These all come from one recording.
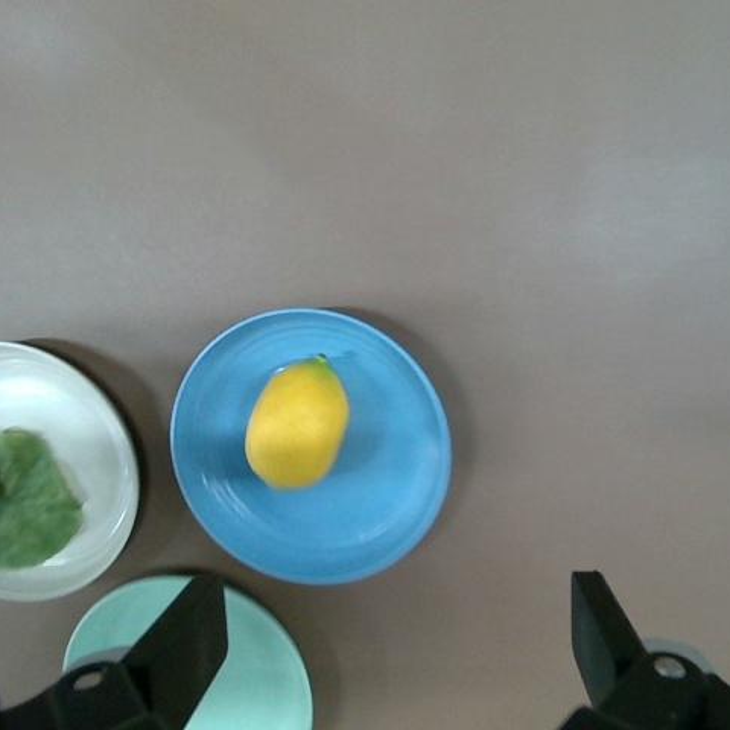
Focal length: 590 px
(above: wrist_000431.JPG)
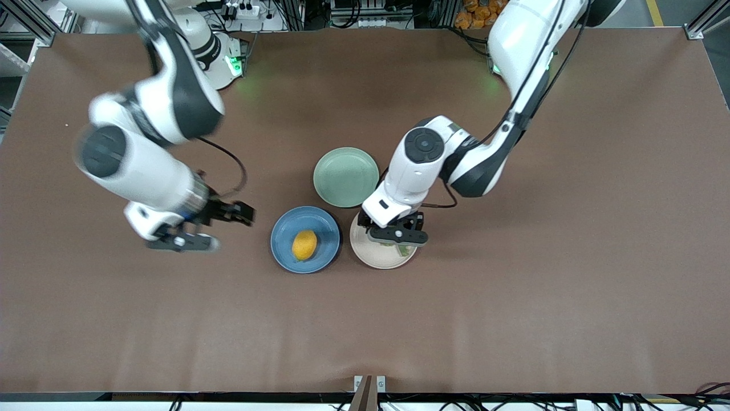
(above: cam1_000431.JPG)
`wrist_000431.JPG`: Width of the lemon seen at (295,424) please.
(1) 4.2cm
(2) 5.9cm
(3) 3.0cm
2
